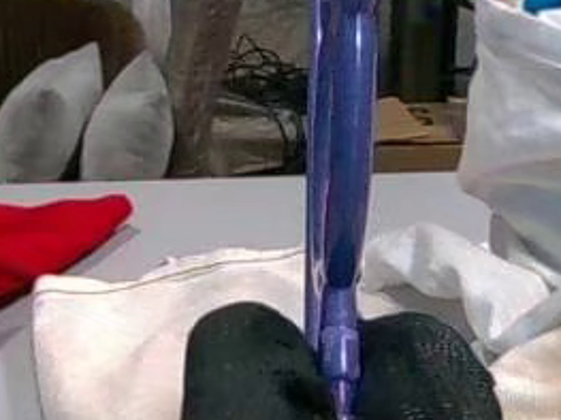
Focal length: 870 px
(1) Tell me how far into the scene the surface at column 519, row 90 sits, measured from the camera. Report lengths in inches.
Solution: ~12.3 inches.
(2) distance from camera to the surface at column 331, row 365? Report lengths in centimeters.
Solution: ~8.5 centimeters.
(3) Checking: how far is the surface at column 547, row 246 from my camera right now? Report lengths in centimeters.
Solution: ~31.9 centimeters.
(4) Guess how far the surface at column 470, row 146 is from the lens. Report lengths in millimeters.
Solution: ~348 millimeters.
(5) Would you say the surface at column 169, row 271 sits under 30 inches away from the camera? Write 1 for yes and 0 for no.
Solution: 1
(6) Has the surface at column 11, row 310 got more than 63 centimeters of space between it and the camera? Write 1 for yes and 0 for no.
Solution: 0
